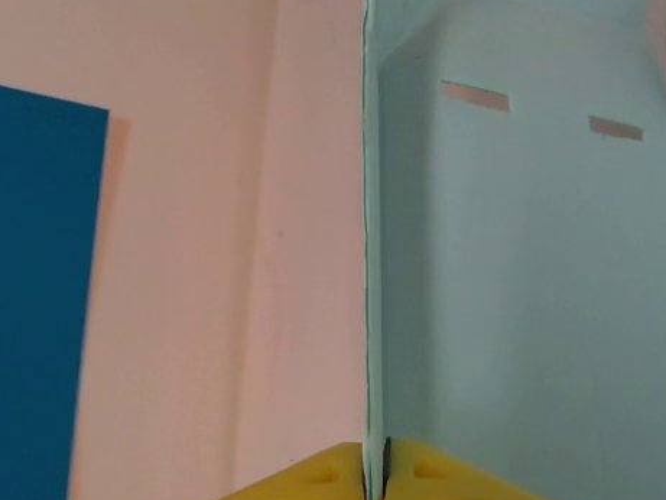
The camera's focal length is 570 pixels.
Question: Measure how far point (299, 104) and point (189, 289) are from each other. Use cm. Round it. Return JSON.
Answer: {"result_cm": 18}

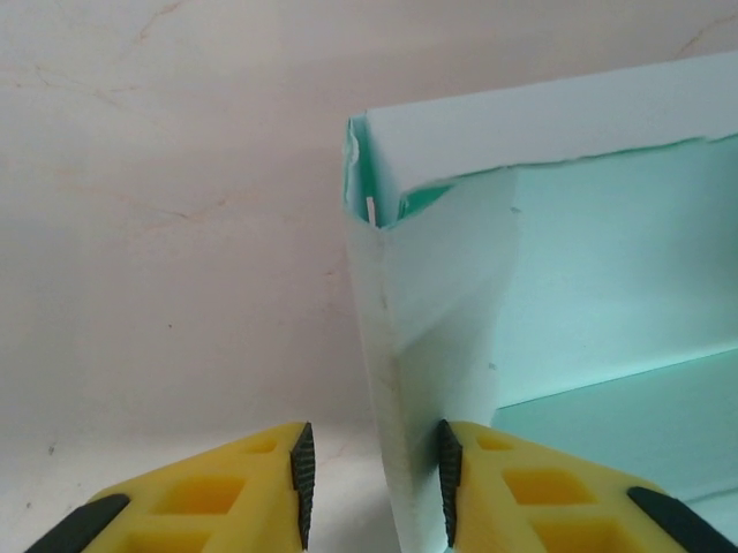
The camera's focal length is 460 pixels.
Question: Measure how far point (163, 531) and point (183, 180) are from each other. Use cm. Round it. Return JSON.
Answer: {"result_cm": 12}

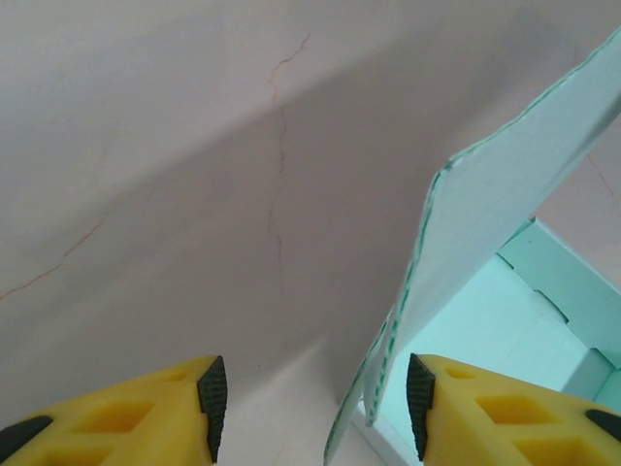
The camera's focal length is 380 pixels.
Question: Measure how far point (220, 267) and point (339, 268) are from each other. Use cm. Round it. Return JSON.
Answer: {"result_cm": 7}

